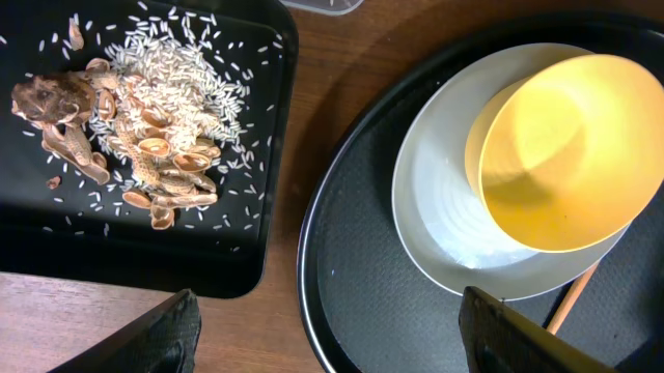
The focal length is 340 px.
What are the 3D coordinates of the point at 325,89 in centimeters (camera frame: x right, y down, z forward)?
(-0.5, -6.8, 23.2)

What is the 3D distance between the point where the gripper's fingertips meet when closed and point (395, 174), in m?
0.152

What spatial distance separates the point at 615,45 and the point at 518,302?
208 mm

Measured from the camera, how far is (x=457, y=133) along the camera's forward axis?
0.239 metres

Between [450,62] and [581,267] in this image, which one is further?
[581,267]

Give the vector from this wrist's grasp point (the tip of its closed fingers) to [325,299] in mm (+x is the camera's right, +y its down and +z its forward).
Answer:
(-5, 58, 179)

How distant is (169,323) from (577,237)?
9.56 inches

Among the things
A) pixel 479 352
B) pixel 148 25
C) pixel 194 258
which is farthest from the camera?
pixel 194 258

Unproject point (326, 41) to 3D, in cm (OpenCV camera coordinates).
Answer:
(-0.4, -9.7, 22.4)

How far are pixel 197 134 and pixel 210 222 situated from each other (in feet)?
0.222

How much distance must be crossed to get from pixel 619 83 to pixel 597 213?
0.083m

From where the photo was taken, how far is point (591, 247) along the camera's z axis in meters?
0.266

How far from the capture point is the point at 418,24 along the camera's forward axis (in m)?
0.225

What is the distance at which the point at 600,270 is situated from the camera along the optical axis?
0.284 meters

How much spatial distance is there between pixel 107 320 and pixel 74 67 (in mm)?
195

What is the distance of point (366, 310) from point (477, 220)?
11.6 cm

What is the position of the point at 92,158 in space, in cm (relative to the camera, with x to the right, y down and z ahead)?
(-16.0, -2.0, 22.3)

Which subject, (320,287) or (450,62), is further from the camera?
(320,287)

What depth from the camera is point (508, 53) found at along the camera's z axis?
0.708 feet

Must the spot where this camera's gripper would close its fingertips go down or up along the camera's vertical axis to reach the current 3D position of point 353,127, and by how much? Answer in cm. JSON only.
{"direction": "up", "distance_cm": 7.3}

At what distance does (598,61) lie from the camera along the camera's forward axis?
7.84 inches

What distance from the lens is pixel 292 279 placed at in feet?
0.891

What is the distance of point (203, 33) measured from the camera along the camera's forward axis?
0.214 meters

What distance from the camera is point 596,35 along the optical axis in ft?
0.734

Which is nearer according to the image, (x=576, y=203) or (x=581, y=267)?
(x=576, y=203)

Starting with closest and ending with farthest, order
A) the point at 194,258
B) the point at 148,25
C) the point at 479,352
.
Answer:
the point at 479,352 → the point at 148,25 → the point at 194,258

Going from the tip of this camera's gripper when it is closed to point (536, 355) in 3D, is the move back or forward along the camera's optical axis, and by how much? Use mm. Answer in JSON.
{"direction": "back", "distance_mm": 34}
